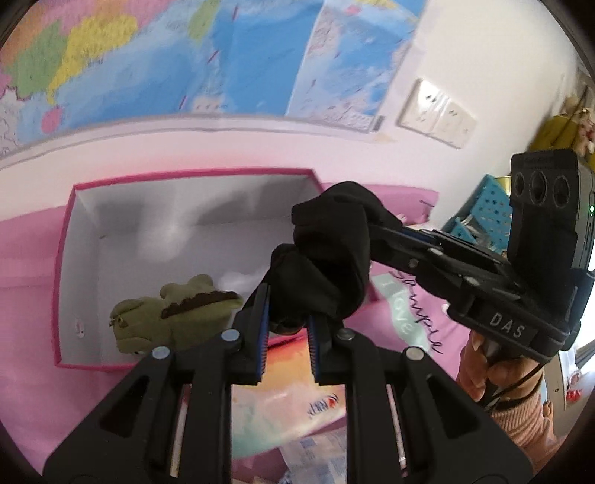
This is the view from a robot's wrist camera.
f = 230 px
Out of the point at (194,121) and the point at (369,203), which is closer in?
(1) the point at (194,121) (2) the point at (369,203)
(2) the point at (369,203)
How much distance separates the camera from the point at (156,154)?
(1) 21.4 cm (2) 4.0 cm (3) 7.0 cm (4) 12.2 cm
(1) 21.4 cm
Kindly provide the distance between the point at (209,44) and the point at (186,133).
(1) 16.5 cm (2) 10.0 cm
(2) 10.0 cm
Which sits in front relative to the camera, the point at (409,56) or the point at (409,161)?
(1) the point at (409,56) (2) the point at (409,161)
(1) the point at (409,56)
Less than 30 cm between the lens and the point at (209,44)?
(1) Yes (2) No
(1) Yes
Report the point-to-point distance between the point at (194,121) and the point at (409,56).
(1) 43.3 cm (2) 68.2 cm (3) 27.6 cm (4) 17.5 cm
(3) 27.6 cm
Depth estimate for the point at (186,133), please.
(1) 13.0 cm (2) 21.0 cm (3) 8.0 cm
(2) 21.0 cm
